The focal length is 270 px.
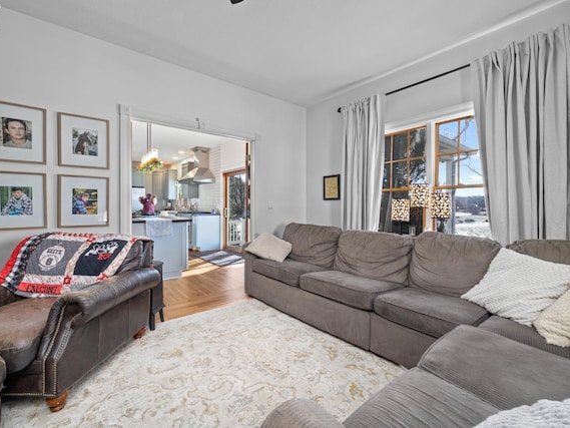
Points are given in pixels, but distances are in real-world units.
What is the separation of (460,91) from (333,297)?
2.56m

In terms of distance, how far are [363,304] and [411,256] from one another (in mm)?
745

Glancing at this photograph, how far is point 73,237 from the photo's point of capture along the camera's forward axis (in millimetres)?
2320

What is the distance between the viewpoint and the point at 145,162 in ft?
18.4

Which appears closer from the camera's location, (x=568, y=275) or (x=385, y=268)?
(x=568, y=275)

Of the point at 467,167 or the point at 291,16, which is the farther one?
the point at 467,167

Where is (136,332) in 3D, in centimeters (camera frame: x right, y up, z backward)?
(-123, -98, -224)

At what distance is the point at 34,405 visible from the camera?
155 cm

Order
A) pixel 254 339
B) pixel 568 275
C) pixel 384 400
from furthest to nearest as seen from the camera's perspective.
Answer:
1. pixel 254 339
2. pixel 568 275
3. pixel 384 400

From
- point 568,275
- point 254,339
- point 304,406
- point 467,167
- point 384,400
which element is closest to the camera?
point 304,406

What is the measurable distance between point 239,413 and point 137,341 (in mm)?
1236

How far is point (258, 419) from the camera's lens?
149 centimetres

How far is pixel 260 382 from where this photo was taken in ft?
5.85

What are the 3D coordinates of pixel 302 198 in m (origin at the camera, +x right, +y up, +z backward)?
(0.30, 0.26, -4.80)

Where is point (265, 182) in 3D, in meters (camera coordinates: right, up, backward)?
(-0.31, 0.49, -4.33)

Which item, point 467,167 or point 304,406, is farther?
point 467,167

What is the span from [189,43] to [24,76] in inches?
60.7

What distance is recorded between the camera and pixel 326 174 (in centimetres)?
446

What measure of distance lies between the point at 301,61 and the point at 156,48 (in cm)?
164

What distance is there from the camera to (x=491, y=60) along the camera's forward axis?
260 cm

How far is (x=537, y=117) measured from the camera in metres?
2.36

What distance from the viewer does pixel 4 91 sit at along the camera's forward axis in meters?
2.40

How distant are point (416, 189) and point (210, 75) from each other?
298 centimetres
